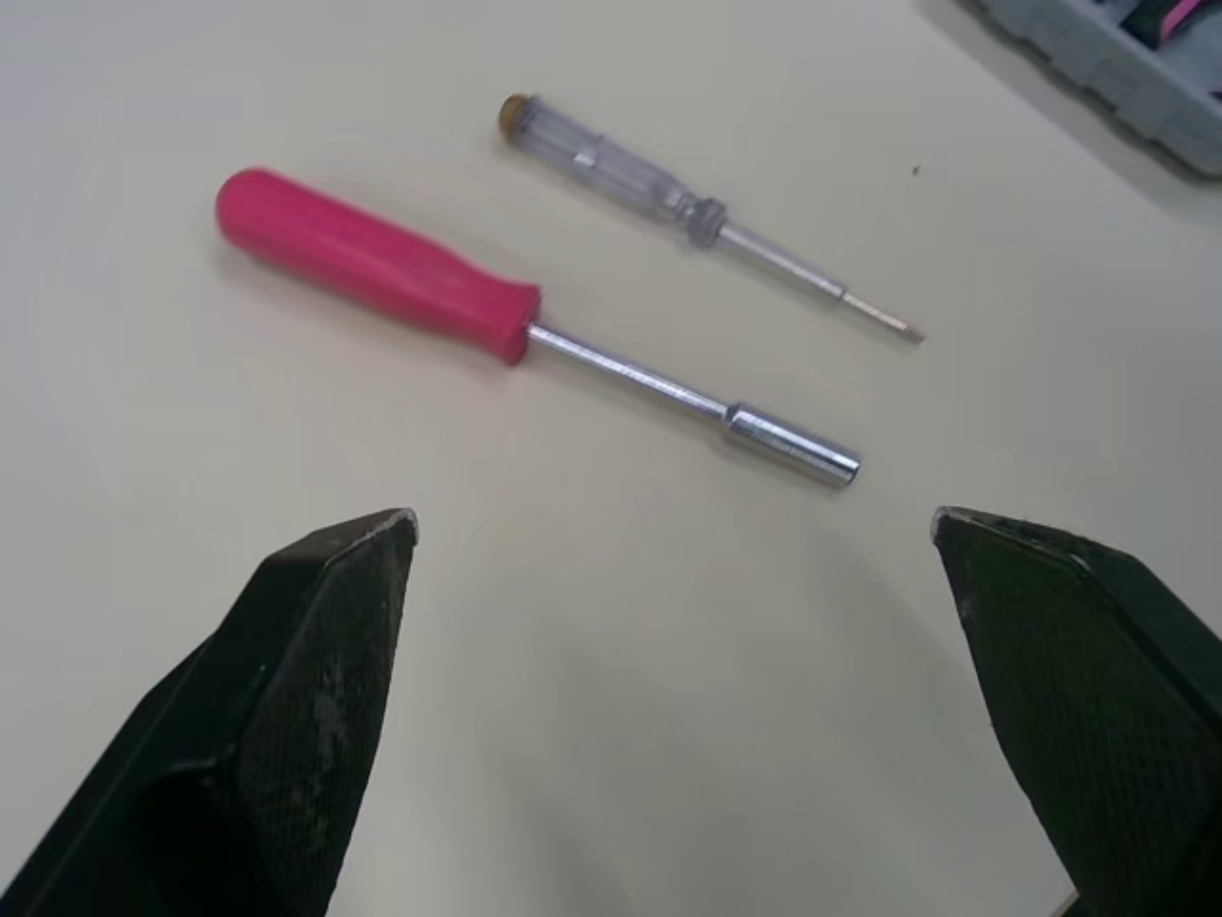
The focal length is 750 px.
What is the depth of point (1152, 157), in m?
0.230
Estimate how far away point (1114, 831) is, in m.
0.066
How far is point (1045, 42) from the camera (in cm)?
23.2
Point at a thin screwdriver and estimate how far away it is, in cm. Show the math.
Location: (340, 247)
Opposite edges: (218, 195), (856, 469)
Size in the image = sqrt((856 - 218)^2 + (469 - 195)^2) = 694 px
Physical size: about 17.4 cm
Distance = focal length * physical size / size in the image = 750 * 17.4 / 694 = 18.8 cm
